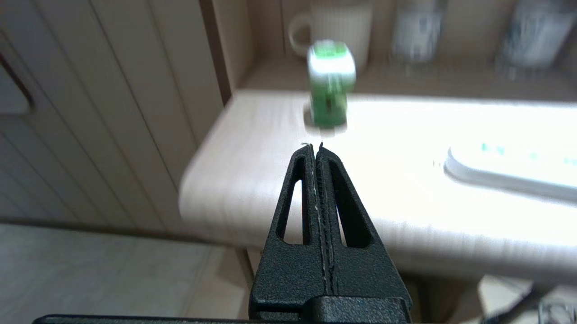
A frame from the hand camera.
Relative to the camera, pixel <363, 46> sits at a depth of 457 mm.
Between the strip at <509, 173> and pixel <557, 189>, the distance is 44 mm.
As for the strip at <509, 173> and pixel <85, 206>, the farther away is pixel <85, 206>.
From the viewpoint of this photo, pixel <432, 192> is 277 mm away.
